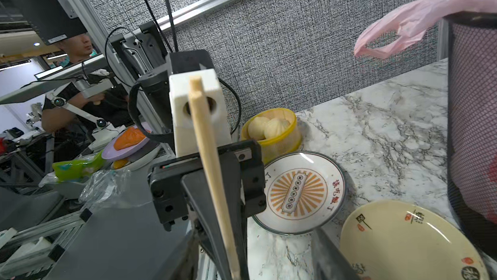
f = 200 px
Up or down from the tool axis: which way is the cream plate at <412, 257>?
down
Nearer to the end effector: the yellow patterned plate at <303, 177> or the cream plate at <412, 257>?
cream plate
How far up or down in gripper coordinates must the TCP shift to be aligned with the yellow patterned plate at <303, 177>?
20.9 cm down
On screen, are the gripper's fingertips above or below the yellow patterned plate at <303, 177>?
below
